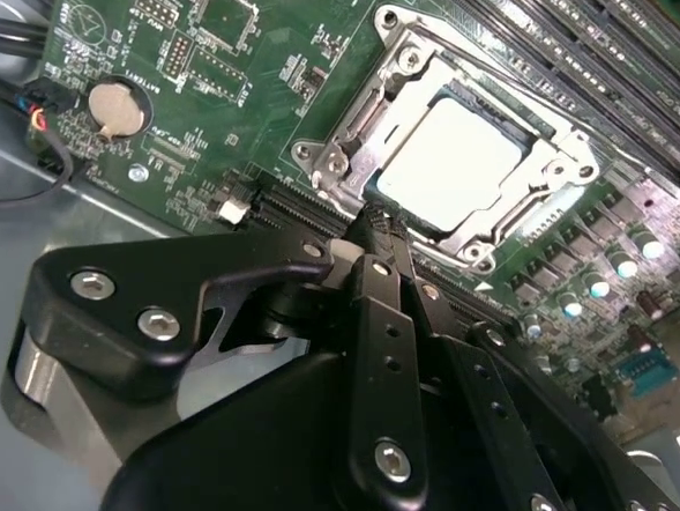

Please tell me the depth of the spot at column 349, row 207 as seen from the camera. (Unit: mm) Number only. 188
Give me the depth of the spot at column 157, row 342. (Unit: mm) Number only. 67
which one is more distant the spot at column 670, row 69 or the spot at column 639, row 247 spot at column 639, row 247
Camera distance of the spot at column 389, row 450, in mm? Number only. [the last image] 64
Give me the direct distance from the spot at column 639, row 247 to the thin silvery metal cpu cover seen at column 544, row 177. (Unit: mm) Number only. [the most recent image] 54
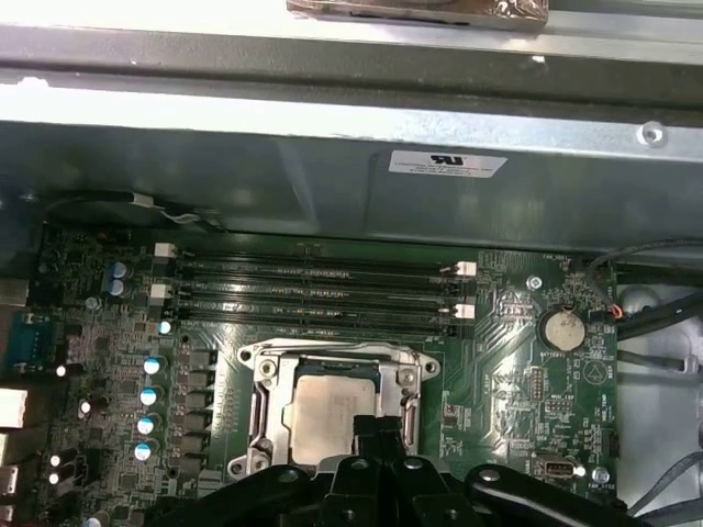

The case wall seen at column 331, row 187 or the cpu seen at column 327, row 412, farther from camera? cpu
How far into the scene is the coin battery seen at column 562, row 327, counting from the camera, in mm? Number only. 218
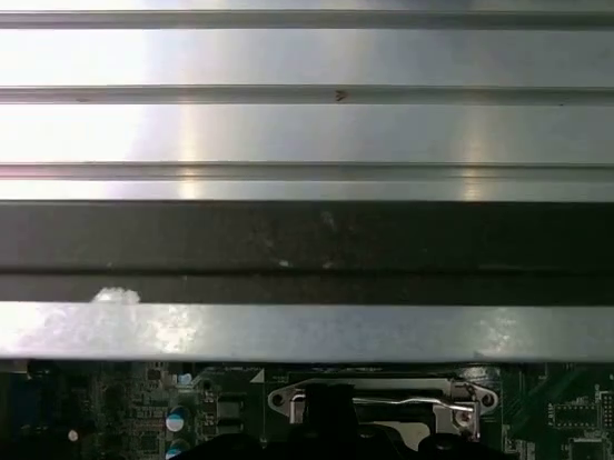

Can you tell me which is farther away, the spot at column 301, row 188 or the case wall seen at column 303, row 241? spot at column 301, row 188
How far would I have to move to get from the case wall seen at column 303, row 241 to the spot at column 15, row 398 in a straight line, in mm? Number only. 197
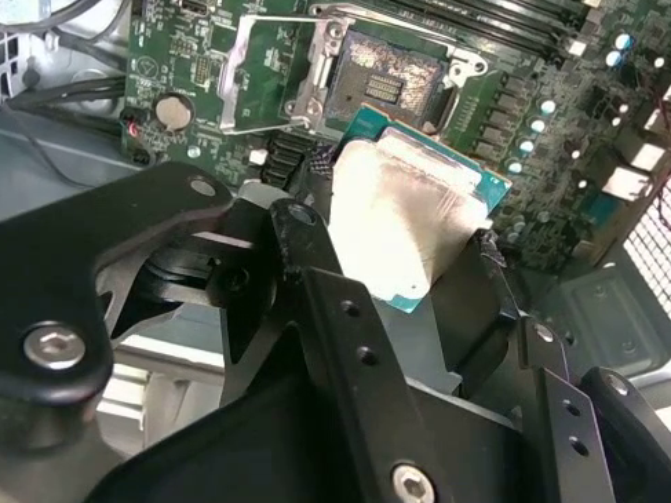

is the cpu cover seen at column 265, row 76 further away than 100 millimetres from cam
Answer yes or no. yes
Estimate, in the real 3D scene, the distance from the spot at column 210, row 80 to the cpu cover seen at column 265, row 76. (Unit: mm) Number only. 32
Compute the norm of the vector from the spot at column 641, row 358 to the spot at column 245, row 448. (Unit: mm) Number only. 256
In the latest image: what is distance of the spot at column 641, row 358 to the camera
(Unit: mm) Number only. 263
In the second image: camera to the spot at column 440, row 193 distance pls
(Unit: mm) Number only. 147
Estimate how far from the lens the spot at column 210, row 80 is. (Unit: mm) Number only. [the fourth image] 316
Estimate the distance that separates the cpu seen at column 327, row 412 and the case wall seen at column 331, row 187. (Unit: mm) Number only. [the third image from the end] 117
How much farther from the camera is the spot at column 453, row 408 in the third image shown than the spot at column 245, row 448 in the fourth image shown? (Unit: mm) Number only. 126
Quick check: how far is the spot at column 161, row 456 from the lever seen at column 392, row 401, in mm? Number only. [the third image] 106
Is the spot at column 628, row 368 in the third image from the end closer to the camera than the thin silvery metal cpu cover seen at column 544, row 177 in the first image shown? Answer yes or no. no
